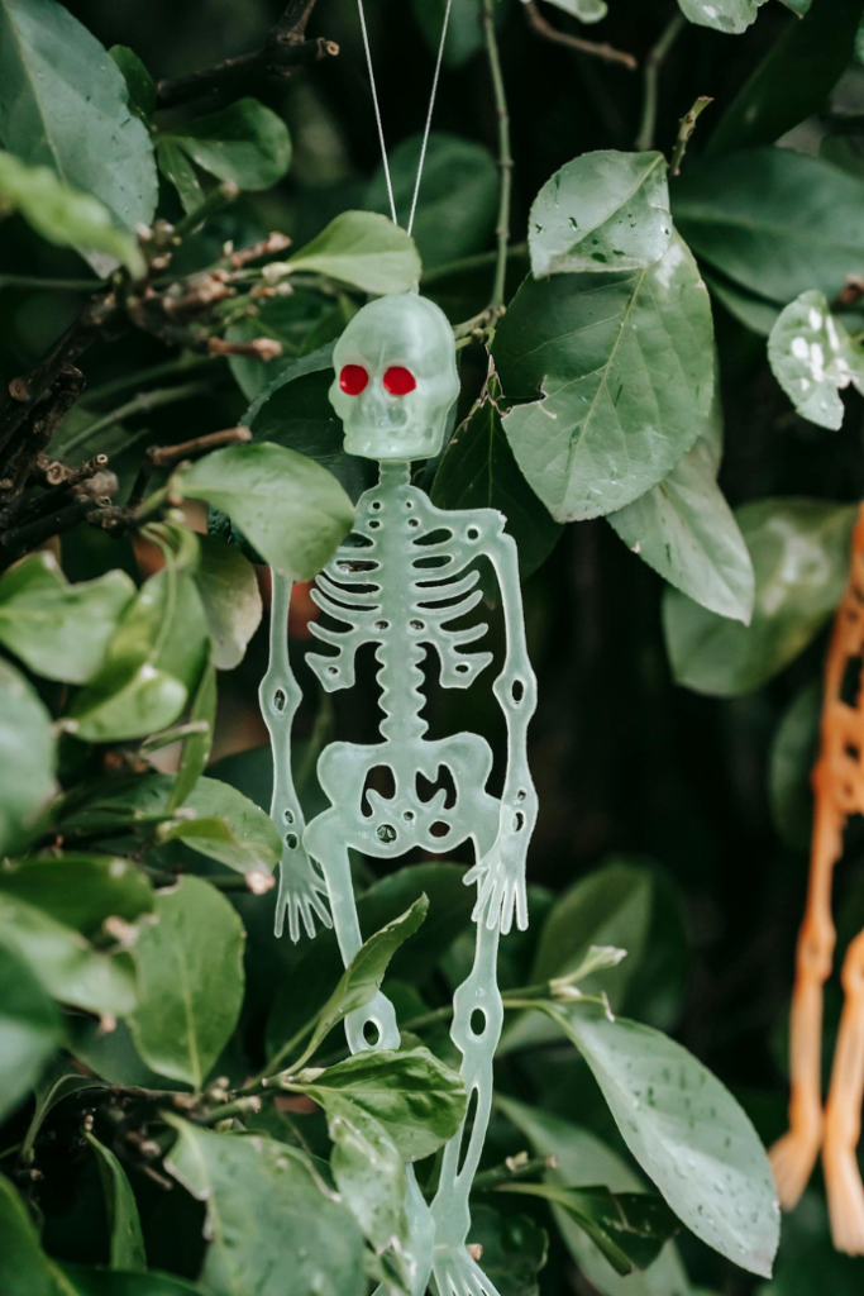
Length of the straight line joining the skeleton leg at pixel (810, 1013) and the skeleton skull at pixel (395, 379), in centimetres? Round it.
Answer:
25 cm.
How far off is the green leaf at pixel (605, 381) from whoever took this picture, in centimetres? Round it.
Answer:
38 cm.
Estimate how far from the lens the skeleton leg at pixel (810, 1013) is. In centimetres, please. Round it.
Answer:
47 cm.
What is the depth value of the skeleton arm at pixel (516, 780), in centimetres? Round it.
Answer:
36 cm.
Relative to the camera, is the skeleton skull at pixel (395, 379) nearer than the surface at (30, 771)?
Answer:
No.
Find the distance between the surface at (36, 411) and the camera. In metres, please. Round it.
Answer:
0.36 m.
